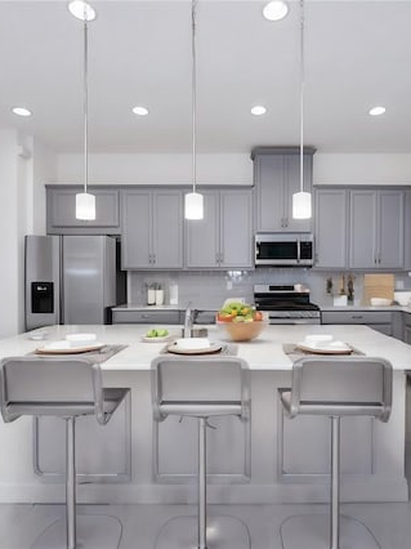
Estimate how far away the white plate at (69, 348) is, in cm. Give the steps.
Edge pixels: (37, 348), (102, 347)
Real size ≈ 33.2 cm
Size in pixels = √((102 − 37)² + (348 − 347)²) = 65 px
Focal length ≈ 400 px
Distance = focal length × real size / size in pixels = 400 × 33.2 / 65 = 204.3 cm
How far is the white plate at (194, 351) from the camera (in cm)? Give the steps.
Edge pixels: (165, 348), (223, 349)
Real size ≈ 28.5 cm
Size in pixels = √((223 − 165)² + (349 − 348)²) = 58 px
Distance = focal length × real size / size in pixels = 400 × 28.5 / 58 = 196.6 cm
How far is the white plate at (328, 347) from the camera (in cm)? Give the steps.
Edge pixels: (296, 348), (352, 348)
Real size ≈ 28.2 cm
Size in pixels = 352 − 296 = 56 px
Distance = focal length × real size / size in pixels = 400 × 28.2 / 56 = 201.4 cm
